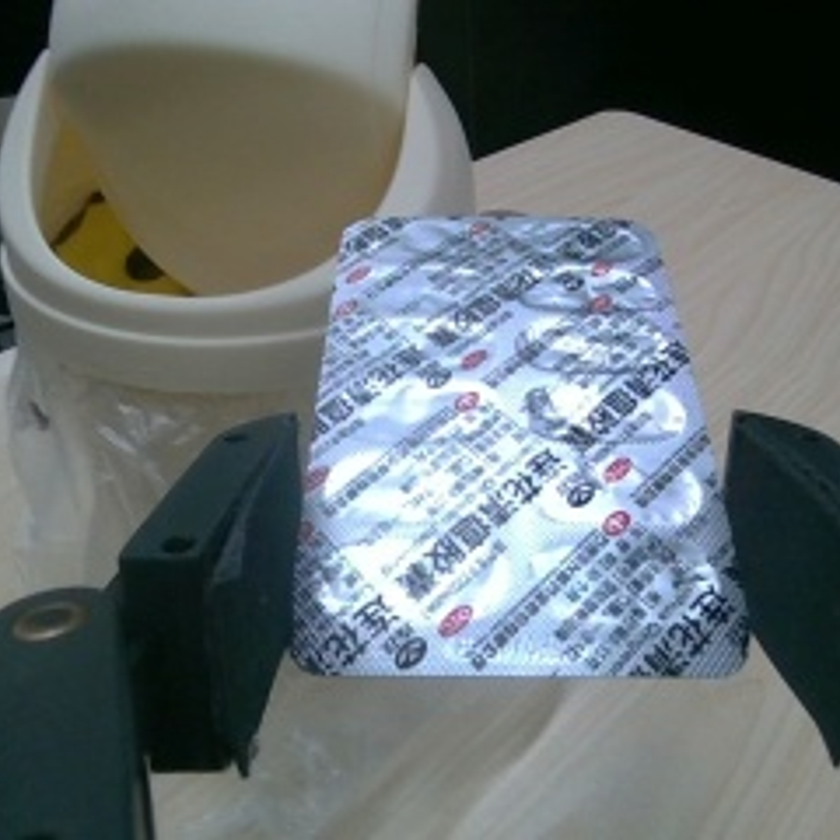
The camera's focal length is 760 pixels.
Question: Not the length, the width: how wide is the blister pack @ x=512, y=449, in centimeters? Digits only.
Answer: 5.4

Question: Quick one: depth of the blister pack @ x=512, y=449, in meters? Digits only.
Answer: 0.102

